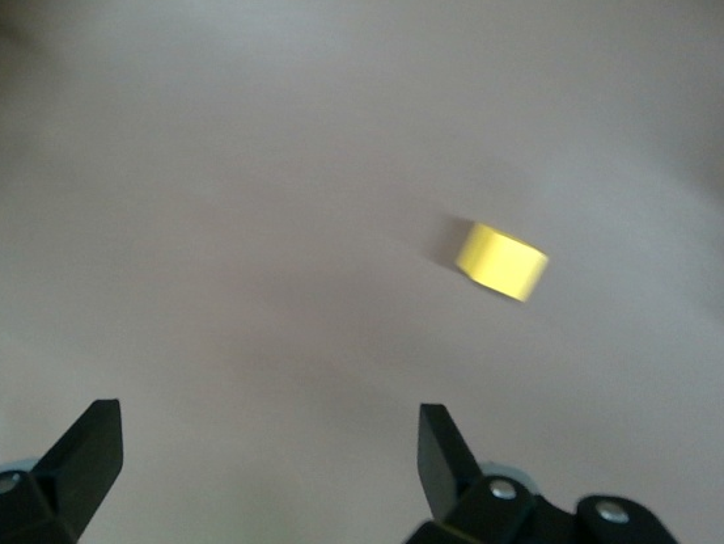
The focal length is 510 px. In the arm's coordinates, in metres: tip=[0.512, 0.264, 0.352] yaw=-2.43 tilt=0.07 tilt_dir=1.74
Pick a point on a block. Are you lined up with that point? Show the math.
Block: pixel (502, 261)
Spot straight below the gripper: (306, 230)
Gap right in the picture ≈ 0.180 m
Gap up in the picture ≈ -0.022 m
Picture right, in the arm's axes = (cos(yaw), sin(yaw)) = (cos(-2.43), sin(-2.43)) = (-0.757, -0.653)
Picture up, in the arm's axes = (-sin(yaw), cos(yaw)) = (0.653, -0.757)
Move = gap right × picture right + gap up × picture up = 0.180 × (-0.757, -0.653) + (-0.022) × (0.653, -0.757) = (-0.151, -0.101) m
New position = tip + move = (0.512, 0.264) + (-0.151, -0.101) = (0.361, 0.163) m
Distance to move = √((-0.151)² + (-0.101)²) = 0.182 m
Lined up (within 0.02 m)? 0.182 ≥ 0.02, so no
